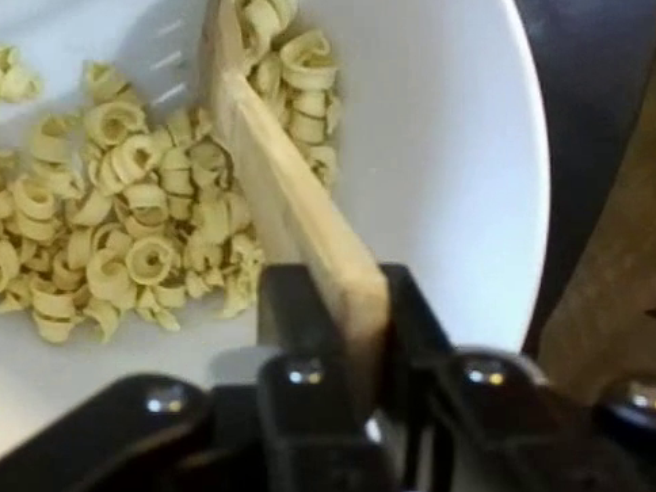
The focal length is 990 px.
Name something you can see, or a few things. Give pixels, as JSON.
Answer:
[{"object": "wooden spoon", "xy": [301, 197]}]

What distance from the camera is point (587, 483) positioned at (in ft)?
0.337

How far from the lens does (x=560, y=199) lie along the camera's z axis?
0.481m

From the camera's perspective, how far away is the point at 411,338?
0.145m

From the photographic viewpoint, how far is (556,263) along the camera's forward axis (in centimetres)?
48.6

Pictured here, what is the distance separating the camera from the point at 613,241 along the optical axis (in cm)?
131.3

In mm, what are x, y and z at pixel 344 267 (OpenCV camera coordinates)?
(2, 3, 162)

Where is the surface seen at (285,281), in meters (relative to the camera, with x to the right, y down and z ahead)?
(-0.007, 0.006, 0.160)

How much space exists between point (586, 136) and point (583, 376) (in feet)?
2.999

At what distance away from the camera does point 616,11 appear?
466mm

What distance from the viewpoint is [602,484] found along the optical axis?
0.103 meters

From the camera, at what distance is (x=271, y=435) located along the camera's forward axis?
0.360 feet
